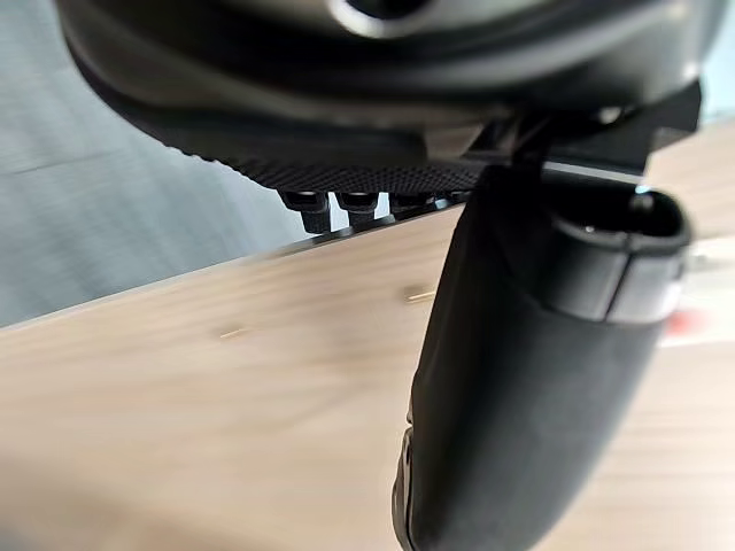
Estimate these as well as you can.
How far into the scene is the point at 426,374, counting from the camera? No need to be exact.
0.06 metres
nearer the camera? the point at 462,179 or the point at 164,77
the point at 164,77
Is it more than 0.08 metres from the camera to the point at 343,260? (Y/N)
Y
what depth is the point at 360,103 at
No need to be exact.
0.04 metres
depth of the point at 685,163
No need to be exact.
0.14 metres
